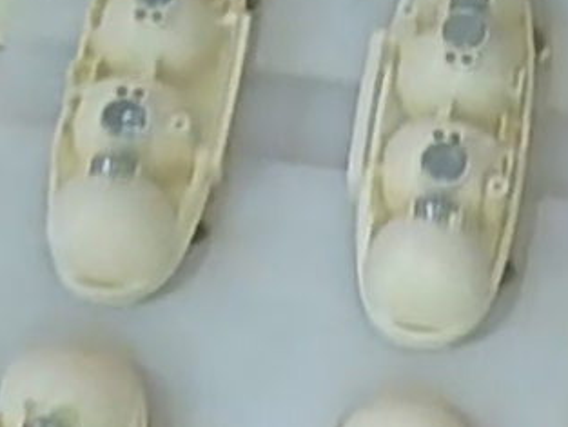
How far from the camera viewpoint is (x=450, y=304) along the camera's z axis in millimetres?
202

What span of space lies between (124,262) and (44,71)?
3.9cm

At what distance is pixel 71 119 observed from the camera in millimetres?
216

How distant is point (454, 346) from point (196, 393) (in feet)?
0.122

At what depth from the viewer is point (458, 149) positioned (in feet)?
0.667

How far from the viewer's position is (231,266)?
213mm

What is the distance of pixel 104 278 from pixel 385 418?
0.046m

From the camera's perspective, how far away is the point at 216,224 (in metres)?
0.218

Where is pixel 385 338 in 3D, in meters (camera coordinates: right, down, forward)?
(0.015, 0.018, 0.207)

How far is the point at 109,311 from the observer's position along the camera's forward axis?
21.2cm

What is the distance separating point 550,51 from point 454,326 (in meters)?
0.050

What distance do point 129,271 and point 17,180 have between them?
0.087ft

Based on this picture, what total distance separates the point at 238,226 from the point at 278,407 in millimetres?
28

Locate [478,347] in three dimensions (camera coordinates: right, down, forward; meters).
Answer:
(0.028, 0.019, 0.207)

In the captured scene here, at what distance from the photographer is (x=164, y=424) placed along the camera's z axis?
0.207 metres

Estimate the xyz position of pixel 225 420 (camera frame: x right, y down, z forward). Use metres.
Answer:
(-0.008, 0.029, 0.205)

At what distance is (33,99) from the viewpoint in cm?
22.6

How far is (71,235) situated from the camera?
208 millimetres
